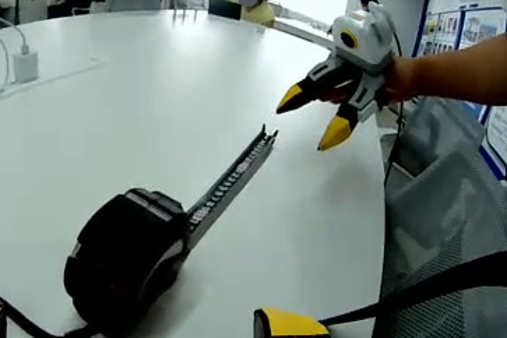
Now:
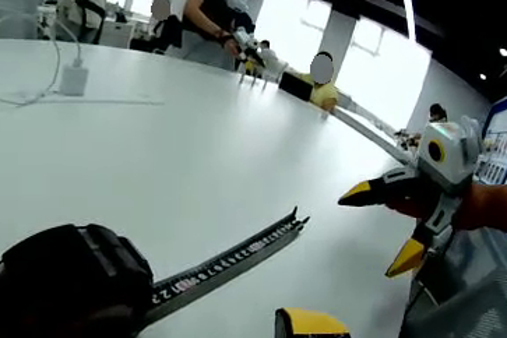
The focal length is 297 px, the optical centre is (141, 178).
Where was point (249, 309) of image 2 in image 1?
[257, 220]
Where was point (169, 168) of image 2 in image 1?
[142, 120]
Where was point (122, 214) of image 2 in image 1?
[121, 174]
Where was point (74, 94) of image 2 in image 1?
[30, 79]
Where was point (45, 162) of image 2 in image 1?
[34, 151]
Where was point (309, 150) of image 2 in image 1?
[256, 67]
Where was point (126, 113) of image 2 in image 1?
[82, 82]
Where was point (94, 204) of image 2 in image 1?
[94, 173]
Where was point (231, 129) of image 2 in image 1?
[180, 67]
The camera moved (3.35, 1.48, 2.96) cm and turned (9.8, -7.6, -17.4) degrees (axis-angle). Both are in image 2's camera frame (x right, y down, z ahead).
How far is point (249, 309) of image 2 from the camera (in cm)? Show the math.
In image 1: (257, 220)
Lens distortion: too large to triangulate
Estimated depth ≈ 22.4 cm
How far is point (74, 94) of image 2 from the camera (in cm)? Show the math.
In image 1: (30, 79)
Lens distortion: too large to triangulate
Estimated depth ≈ 51.8 cm
